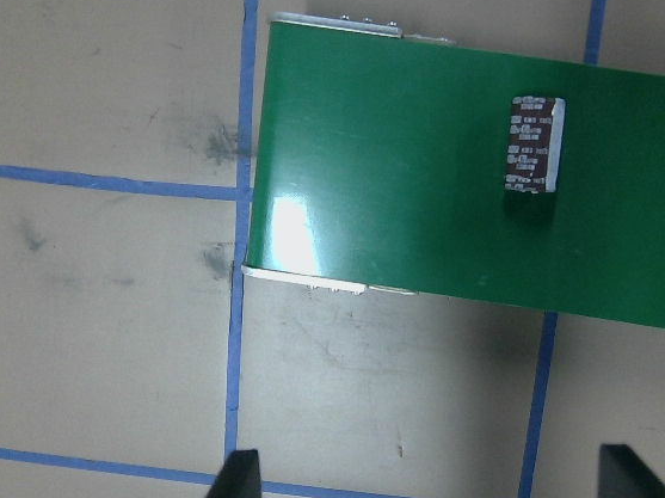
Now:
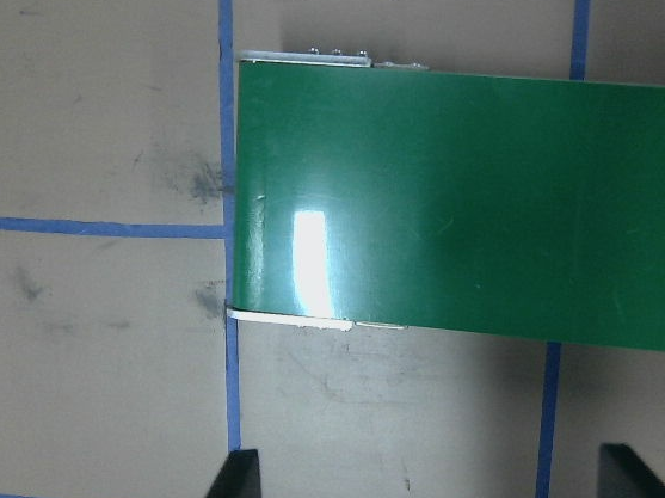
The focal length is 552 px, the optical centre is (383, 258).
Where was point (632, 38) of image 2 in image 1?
[644, 33]
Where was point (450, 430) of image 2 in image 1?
[445, 400]
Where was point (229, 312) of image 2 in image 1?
[244, 270]
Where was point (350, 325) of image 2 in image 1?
[362, 288]
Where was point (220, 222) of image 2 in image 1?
[233, 184]
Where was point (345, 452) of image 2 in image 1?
[342, 417]
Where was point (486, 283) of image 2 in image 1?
[496, 255]
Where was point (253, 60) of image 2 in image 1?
[286, 22]
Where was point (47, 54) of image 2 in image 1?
[67, 4]
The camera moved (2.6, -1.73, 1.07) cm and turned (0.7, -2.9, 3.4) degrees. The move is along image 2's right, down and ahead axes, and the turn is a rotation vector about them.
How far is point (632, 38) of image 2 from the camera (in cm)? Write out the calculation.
Match in image 1: (644, 33)
Lens distortion: small
Without the rotation = (644, 33) rotated by (-0.7, 2.9, -3.4) degrees = (664, 19)
Disparity in x = 664 − 632 = 32 px
Pixels from centre = 664 − 383 = 281 px
Depth = (focal length × move right − pixels from centre × move ahead) ÷ disparity = (552 × 2.6 − 281 × 1.07) ÷ 32 = (1435.2 − 300.67) ÷ 32 = 1134.53 ÷ 32 = 35.5 cm
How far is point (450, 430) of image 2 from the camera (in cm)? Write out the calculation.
Match in image 1: (445, 400)
Lens distortion: small
Without the rotation = (445, 400) rotated by (-0.7, 2.9, -3.4) degrees = (482, 403)
Disparity in x = 482 − 450 = 32 px
Pixels from centre = 482 − 383 = 99 px
Depth = (focal length × move right − pixels from centre × move ahead) ÷ disparity = (552 × 2.6 − 99 × 1.07) ÷ 32 = (1435.2 − 105.93) ÷ 32 = 1329.27 ÷ 32 = 41.5 cm
